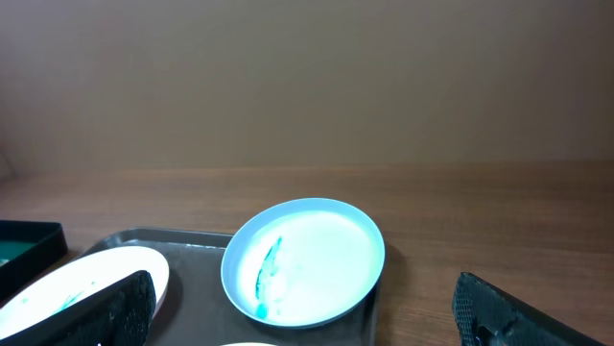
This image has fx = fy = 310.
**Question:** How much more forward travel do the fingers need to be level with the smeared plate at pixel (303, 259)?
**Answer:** ~0.217 metres

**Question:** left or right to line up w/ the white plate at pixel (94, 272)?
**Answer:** Left

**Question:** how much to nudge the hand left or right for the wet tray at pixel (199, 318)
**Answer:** 0.110 metres to the left

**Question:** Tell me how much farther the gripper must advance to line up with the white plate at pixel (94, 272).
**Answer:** ~0.232 metres

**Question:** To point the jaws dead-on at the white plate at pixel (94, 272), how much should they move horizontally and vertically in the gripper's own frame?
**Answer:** 0.271 metres to the left; 0.210 metres down

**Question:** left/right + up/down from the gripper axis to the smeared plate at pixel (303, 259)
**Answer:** 0.002 metres to the left; 0.173 metres down

